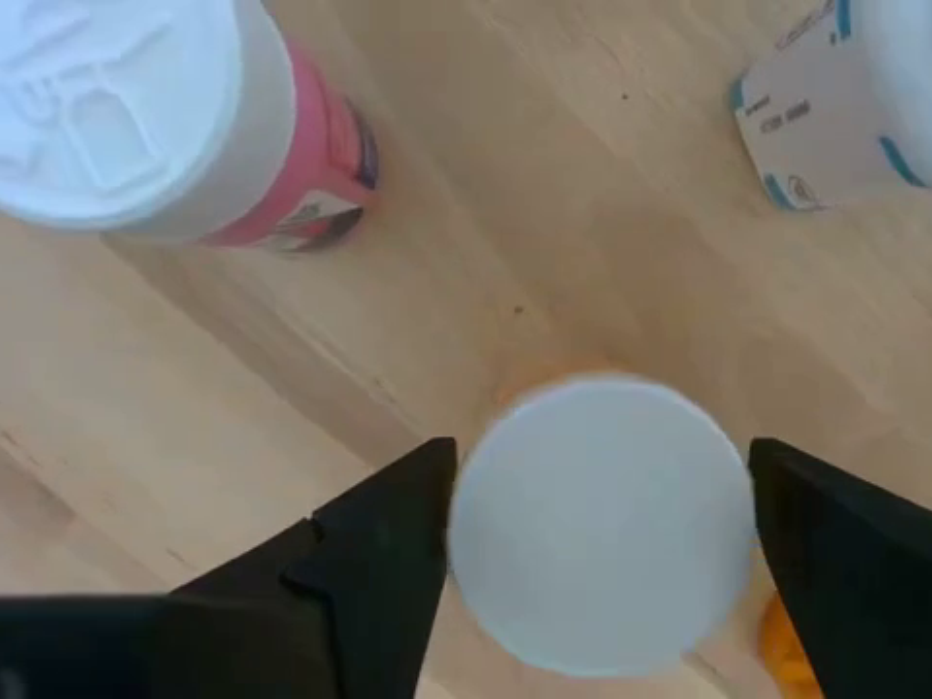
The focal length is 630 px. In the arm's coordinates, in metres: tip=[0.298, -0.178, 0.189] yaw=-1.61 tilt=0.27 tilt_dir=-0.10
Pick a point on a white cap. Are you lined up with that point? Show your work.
White cap: at (600, 509)
Spot straight below the gripper: (609, 459)
Offset right in the image: about -0.003 m
Offset up in the image: about -0.002 m
Image right, in the arm's axes = (cos(yaw), sin(yaw)) = (cos(-1.61), sin(-1.61)) = (-0.039, -0.999)
Image up, in the arm's axes = (-sin(yaw), cos(yaw)) = (0.999, -0.039)
Move = offset right * image right + offset up * image up = -0.003 * (-0.039, -0.999) + (-0.002) * (0.999, -0.039) = (-0.002, 0.003) m
New position = tip + move = (0.298, -0.178) + (-0.002, 0.003) = (0.296, -0.175) m
Distance to move = sqrt((-0.002)^2 + 0.003^2) = 0.004 m
Lined up (within 0.02 m)? 0.004 < 0.02, so yes
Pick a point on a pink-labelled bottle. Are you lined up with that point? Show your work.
Pink-labelled bottle: at (119, 98)
Spot straight below the gripper: (609, 459)
Offset right in the image: about -0.058 m
Offset up in the image: about 0.050 m
Image right, in the arm's axes = (cos(yaw), sin(yaw)) = (cos(-1.61), sin(-1.61)) = (-0.039, -0.999)
Image up, in the arm's axes = (-sin(yaw), cos(yaw)) = (0.999, -0.039)
Move = offset right * image right + offset up * image up = -0.058 * (-0.039, -0.999) + 0.050 * (0.999, -0.039) = (0.052, 0.056) m
New position = tip + move = (0.298, -0.178) + (0.052, 0.056) = (0.350, -0.122) m
Distance to move = sqrt(0.052^2 + 0.056^2) = 0.076 m
Lined up (within 0.02 m)? 0.076 >= 0.02, so no
